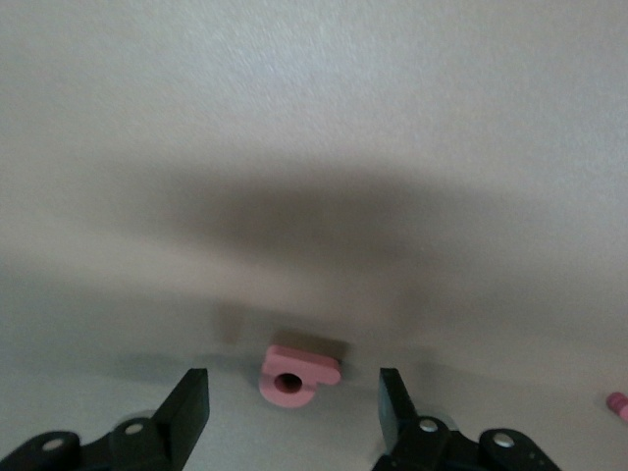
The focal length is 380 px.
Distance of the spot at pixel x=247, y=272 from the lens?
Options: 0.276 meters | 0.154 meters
0.154 meters
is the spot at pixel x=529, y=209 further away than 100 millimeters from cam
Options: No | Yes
Yes
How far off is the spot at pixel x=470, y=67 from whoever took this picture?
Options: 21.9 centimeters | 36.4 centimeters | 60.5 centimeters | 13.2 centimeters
13.2 centimeters
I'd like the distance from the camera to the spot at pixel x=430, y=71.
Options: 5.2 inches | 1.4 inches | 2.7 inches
5.2 inches
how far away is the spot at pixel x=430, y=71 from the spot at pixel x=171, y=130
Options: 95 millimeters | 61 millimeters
95 millimeters
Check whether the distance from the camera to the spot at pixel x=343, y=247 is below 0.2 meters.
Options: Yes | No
Yes
